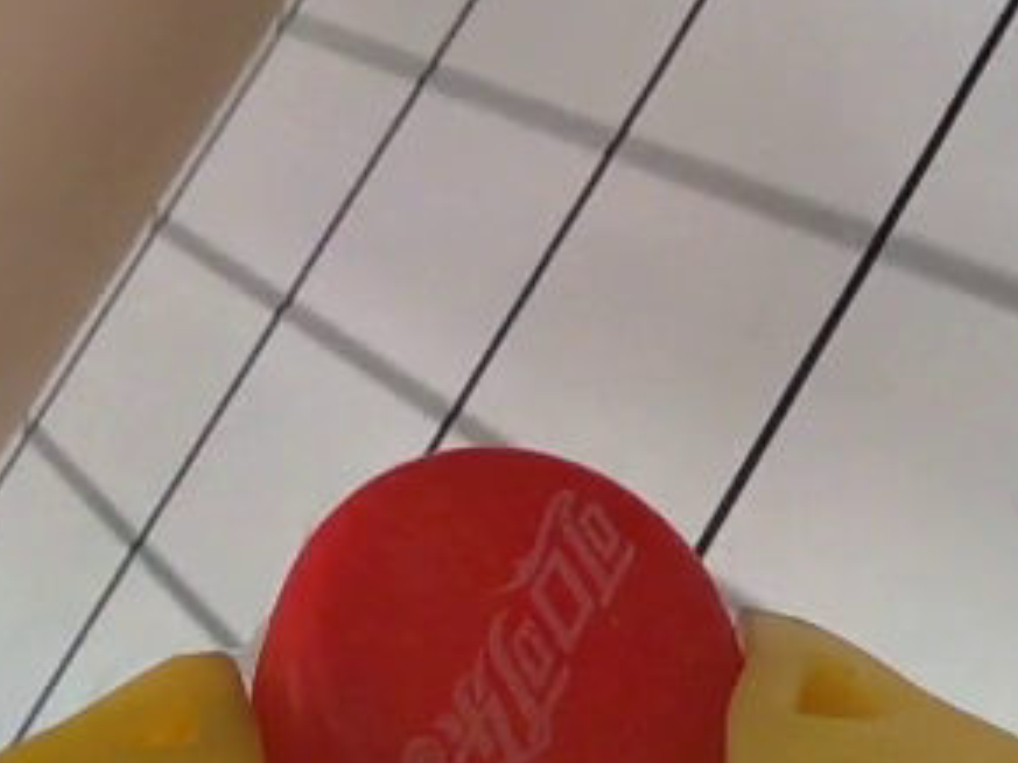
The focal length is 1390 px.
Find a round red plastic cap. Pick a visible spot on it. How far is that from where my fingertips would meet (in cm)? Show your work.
Where the fingertips would meet: pixel (480, 735), depth ≈ 9.3 cm
Round red plastic cap: pixel (502, 649), depth ≈ 7.9 cm
Ahead = object depth - fingertip depth = 7.9 - 9.3 = -1.4 cm
Right of the fingertips ≈ 0.1 cm
Down from the fingertips ≈ -1.0 cm
Straight-line distance = √(ahead² + right² + down²) = √((-1.4)² + 0.1² + (-1.0)²) = 1.7 cm
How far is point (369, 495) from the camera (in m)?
0.09
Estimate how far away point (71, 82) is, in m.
0.61
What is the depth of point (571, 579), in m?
0.08
